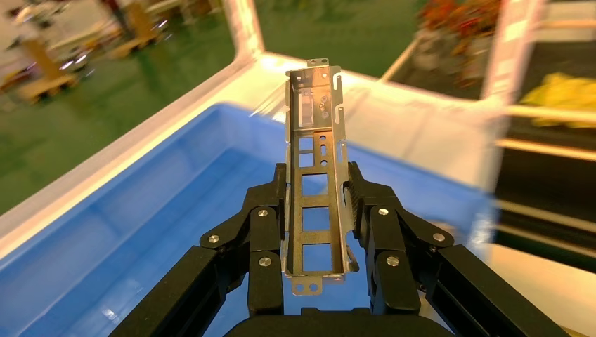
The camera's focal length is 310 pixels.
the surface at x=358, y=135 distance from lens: 47 centimeters
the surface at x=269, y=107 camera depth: 54 centimeters
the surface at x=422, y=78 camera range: 117 centimeters
